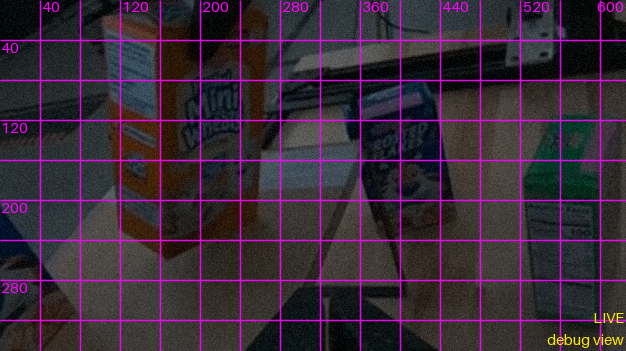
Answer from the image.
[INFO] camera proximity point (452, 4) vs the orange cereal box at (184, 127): the orange cereal box at (184, 127)
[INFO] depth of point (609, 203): 14.2 inches
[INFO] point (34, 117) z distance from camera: 145.6 inches
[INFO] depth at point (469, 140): 24.1 inches
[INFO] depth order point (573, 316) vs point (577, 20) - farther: point (577, 20)
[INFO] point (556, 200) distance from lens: 13.4 inches
